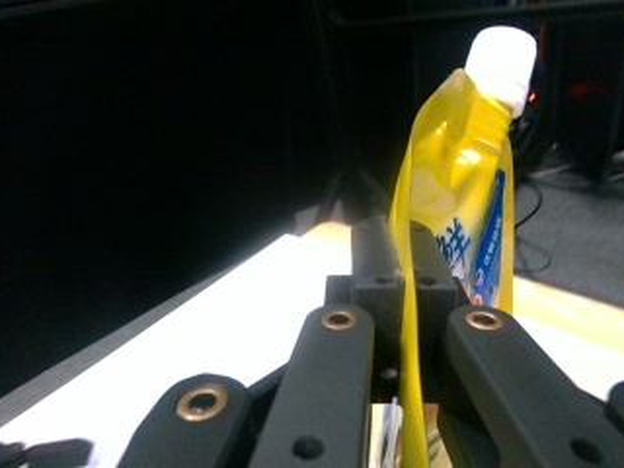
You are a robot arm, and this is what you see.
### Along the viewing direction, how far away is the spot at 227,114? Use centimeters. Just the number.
119.2

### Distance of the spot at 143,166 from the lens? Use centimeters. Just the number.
107.7

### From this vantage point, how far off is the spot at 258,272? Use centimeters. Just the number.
54.4

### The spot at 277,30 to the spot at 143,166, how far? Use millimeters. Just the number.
555

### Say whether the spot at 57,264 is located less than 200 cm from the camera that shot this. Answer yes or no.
yes

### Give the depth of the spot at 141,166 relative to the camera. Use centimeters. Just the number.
107.2

